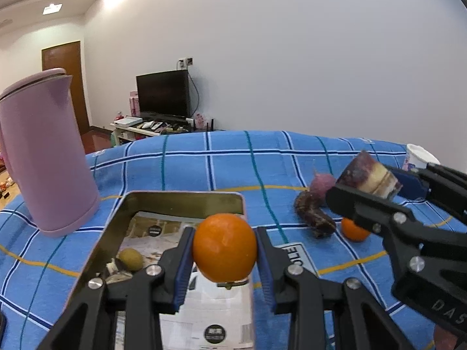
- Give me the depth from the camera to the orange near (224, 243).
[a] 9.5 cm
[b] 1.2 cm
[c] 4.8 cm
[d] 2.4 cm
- a
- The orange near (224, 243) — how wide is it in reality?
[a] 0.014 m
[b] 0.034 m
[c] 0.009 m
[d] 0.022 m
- b
